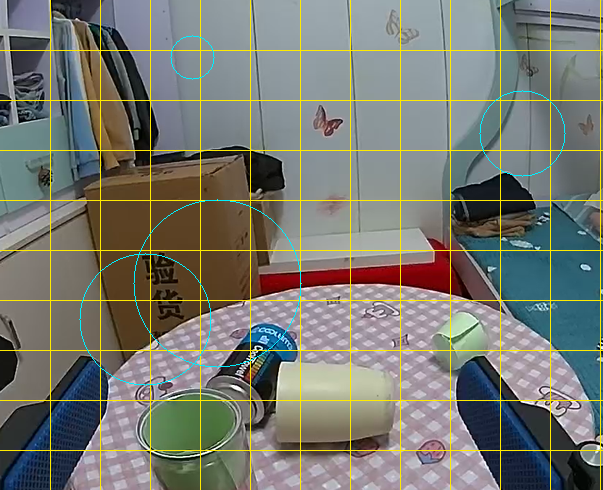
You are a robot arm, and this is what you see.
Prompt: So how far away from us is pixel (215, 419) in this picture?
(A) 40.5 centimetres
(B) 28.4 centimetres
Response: B

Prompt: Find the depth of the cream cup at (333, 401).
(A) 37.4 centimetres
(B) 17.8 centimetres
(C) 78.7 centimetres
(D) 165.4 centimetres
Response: A

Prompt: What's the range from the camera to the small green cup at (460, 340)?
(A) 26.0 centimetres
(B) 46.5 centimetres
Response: B

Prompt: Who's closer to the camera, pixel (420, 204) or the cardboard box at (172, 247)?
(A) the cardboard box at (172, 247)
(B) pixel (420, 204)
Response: A

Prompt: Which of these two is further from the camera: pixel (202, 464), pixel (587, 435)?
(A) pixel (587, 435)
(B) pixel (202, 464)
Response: A

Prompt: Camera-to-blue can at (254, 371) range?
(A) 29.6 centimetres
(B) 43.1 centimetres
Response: B

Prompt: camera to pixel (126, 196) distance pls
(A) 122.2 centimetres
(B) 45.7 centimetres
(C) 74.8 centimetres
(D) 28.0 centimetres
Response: A

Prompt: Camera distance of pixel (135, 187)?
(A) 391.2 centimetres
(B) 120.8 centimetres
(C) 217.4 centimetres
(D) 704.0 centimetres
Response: B

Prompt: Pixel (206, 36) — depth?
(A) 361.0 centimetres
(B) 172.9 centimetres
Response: B

